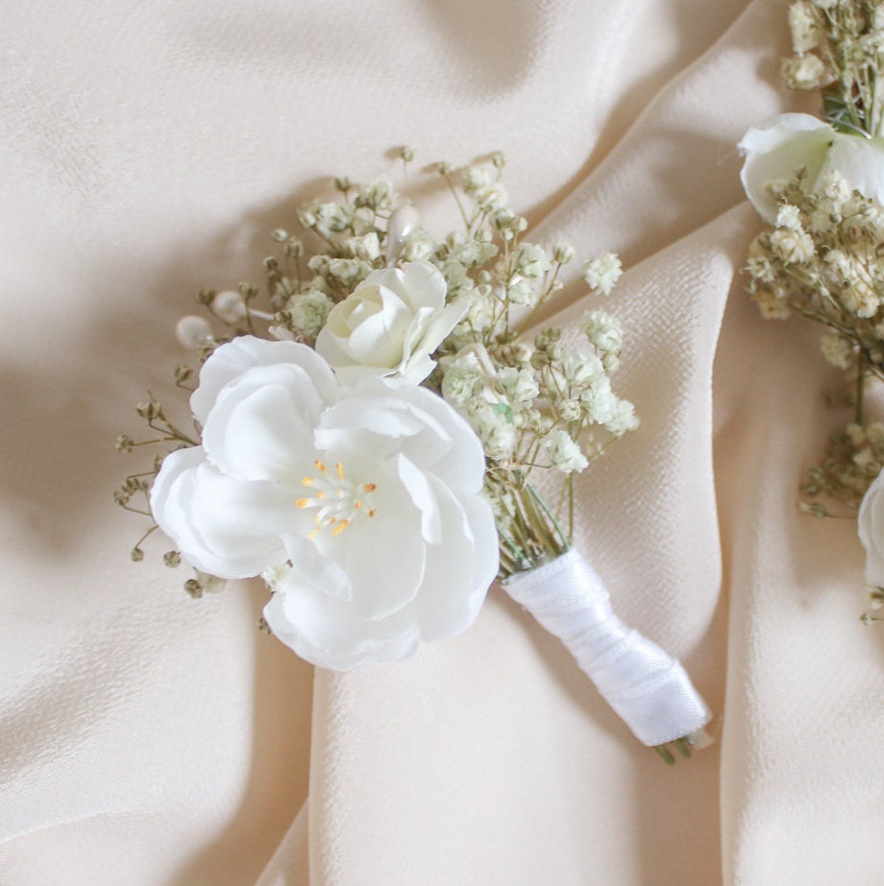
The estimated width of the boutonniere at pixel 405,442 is 9 cm.
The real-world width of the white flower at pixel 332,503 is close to 6 cm.
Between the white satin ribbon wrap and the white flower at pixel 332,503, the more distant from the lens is the white satin ribbon wrap.
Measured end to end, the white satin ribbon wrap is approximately 5 cm.
